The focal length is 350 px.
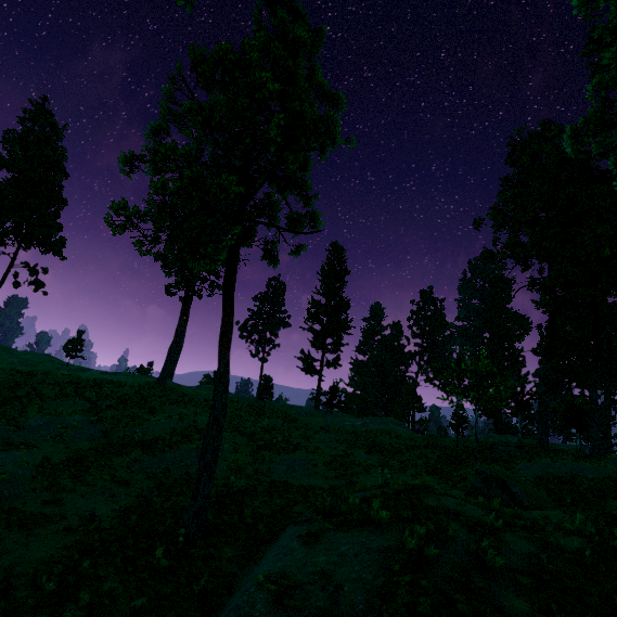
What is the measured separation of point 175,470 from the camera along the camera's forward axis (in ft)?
58.6

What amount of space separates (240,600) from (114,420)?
18.8 m

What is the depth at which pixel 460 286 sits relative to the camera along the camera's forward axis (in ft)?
251

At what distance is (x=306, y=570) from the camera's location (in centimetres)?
705

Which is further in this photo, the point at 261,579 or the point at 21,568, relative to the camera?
the point at 21,568

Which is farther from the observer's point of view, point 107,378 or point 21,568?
point 107,378

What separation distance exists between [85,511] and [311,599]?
10.4 m

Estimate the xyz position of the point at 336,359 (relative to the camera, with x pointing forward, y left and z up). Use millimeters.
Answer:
(49401, -3984, -7235)

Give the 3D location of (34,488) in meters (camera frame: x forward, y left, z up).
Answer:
(13.29, 10.90, -7.14)

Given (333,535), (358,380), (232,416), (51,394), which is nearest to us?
(333,535)

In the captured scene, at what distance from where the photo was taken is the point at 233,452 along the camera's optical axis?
1995cm

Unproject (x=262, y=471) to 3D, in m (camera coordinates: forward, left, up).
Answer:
(18.85, 2.51, -8.94)

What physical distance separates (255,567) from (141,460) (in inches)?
455

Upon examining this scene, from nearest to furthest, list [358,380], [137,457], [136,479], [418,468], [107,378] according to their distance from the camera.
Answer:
1. [136,479]
2. [137,457]
3. [418,468]
4. [107,378]
5. [358,380]

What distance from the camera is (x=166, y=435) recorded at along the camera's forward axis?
2195cm

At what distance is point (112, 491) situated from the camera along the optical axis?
1472cm

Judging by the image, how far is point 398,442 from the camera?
29.4 m

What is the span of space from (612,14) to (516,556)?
67.0ft

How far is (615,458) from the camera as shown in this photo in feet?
78.3

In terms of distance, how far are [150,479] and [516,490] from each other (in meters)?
16.2

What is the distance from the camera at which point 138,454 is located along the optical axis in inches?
710

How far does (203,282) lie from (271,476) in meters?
39.6

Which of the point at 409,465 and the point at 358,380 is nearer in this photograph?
the point at 409,465
